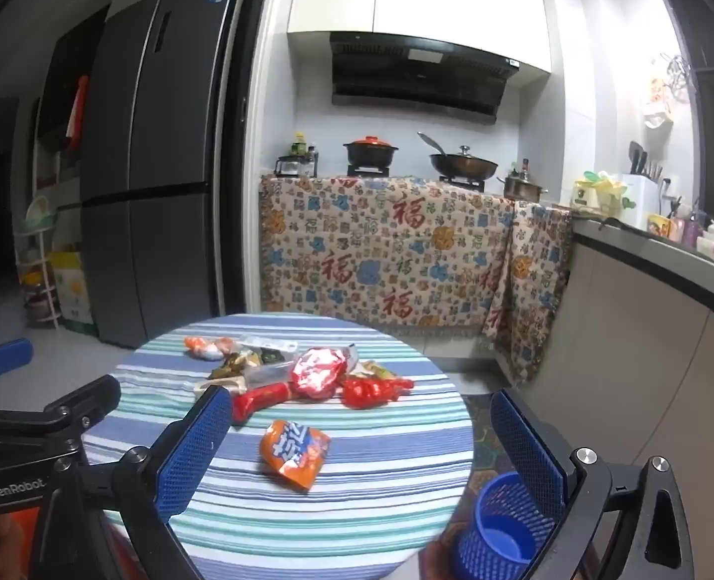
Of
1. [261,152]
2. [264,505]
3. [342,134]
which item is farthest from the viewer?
[342,134]

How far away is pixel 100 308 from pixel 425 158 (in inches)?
78.49

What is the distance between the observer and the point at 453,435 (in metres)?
0.427

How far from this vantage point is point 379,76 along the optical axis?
1.290 metres

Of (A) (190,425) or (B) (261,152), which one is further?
(B) (261,152)

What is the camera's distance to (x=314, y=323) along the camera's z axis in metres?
0.767

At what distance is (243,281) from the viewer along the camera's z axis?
1.151 metres

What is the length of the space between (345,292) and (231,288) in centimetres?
45.9

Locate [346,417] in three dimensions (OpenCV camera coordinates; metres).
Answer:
(-0.016, 0.200, 0.457)

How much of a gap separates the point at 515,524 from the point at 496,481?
0.202 meters

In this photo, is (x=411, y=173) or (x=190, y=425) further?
(x=411, y=173)

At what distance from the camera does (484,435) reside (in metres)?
0.977

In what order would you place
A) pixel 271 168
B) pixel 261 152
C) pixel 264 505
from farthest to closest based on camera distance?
pixel 271 168 → pixel 261 152 → pixel 264 505

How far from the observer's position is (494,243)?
1.104m

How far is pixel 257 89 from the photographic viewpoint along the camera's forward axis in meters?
0.919

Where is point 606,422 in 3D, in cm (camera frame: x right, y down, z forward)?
(62.8, 32.5, 52.7)

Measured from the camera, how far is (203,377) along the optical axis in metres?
0.503

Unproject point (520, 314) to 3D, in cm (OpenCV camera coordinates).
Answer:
(58.5, 8.3, 99.2)

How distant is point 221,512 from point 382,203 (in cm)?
102.3

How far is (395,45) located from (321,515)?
1.607 m

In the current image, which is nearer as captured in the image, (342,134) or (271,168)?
(271,168)

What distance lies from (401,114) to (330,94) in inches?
16.18

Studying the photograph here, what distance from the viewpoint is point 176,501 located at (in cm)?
6.1
